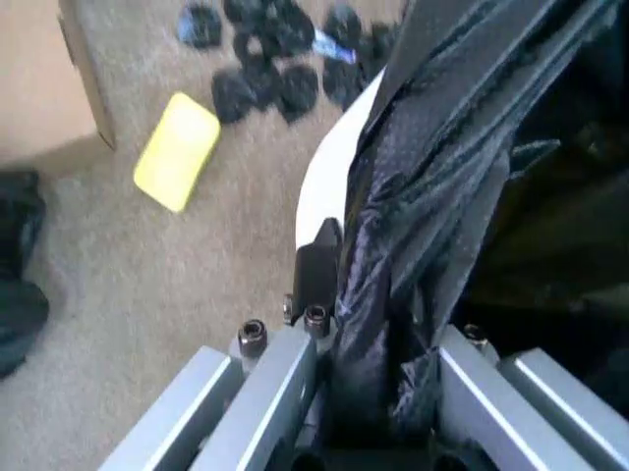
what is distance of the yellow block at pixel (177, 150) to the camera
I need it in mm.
about 419 mm
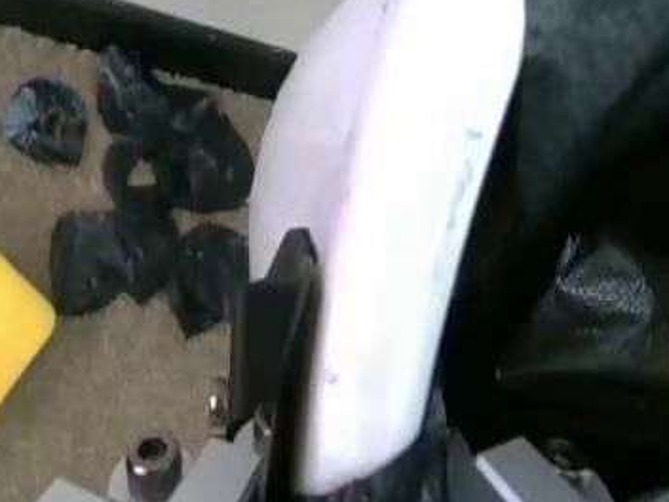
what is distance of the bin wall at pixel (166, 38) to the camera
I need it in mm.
about 496 mm
